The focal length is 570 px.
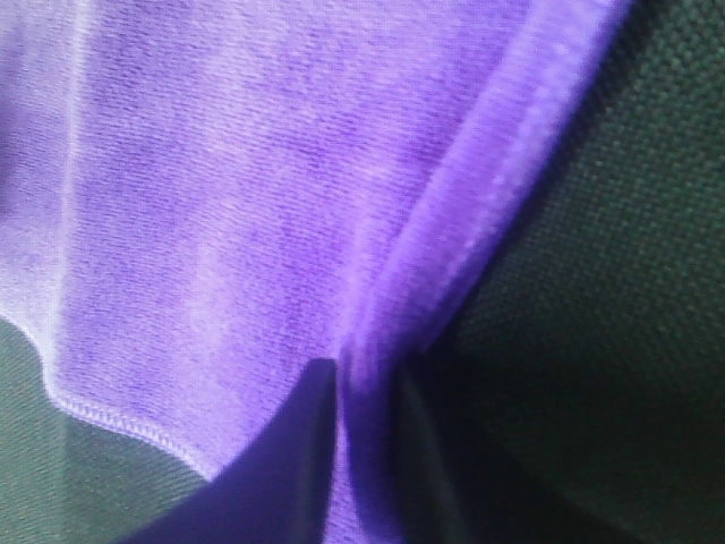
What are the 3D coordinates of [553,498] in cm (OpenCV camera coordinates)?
(2.3, 3.0, 7.0)

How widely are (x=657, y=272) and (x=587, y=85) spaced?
0.099ft

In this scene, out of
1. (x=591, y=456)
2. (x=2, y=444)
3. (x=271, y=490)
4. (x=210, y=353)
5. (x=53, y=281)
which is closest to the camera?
(x=271, y=490)

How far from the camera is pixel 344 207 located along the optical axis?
4.48 inches

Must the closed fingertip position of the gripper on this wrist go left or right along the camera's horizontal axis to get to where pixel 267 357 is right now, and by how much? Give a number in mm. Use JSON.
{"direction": "left", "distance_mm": 21}

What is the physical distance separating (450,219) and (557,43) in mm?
33

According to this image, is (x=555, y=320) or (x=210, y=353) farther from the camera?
(x=210, y=353)

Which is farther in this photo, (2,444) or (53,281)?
(2,444)

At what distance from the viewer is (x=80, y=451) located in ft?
0.542

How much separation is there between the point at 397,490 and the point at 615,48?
0.289ft

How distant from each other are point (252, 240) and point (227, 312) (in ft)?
0.062

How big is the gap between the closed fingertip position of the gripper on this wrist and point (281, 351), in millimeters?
21

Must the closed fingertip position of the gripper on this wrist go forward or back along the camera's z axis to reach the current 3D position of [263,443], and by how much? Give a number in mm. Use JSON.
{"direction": "back", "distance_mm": 37}

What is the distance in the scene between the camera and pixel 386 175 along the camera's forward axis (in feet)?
0.356

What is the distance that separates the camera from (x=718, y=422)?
0.080m

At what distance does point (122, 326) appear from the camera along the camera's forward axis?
0.148 meters

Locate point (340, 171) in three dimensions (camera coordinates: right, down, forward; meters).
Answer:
(-0.004, -0.016, 0.112)

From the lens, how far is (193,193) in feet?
0.421

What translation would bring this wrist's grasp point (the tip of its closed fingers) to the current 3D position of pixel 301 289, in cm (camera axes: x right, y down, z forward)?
(-1.3, -2.3, 0.1)

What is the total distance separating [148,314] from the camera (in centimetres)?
14.2

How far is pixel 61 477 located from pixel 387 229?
5.38 inches

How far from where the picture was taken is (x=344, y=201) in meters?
0.114

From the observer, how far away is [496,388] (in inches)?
3.98

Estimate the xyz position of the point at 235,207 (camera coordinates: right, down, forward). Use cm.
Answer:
(-2.8, -1.0, 12.2)

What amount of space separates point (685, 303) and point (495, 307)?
30 millimetres

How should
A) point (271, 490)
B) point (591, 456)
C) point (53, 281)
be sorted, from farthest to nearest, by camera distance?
point (53, 281) → point (591, 456) → point (271, 490)

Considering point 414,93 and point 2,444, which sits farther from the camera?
point 2,444
